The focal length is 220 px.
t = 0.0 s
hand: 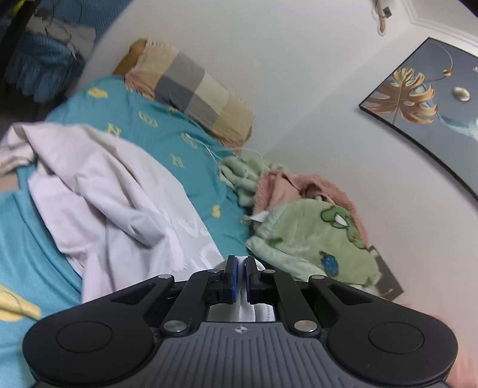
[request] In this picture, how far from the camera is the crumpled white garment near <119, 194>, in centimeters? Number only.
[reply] 24.1
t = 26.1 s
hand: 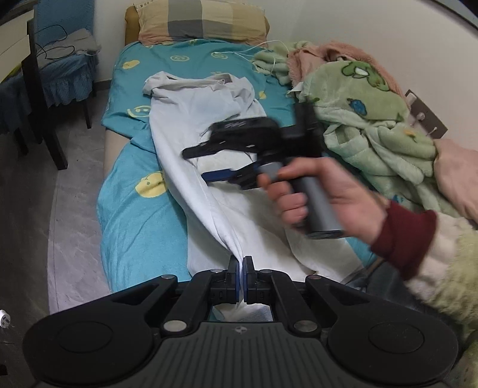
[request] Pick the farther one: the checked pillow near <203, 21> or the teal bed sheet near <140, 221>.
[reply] checked pillow
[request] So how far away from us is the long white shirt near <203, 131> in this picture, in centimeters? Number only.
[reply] 46.1
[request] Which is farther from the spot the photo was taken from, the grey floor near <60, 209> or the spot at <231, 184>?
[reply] grey floor near <60, 209>
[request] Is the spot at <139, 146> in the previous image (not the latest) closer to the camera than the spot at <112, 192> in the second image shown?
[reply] No.
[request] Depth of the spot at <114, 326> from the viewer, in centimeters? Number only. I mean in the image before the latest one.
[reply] 5.4
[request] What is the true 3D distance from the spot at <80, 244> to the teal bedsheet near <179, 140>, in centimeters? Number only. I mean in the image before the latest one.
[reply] 57.4
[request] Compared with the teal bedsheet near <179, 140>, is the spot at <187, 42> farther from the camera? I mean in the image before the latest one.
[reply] Yes.
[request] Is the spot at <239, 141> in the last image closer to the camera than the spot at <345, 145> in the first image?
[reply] Yes.
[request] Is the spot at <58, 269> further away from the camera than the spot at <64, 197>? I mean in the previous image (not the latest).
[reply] No.
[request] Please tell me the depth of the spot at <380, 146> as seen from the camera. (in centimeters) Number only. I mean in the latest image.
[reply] 49.7
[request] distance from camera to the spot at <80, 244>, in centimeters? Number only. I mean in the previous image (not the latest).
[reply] 19.2
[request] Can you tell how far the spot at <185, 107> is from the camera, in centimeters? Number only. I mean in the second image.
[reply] 49.0
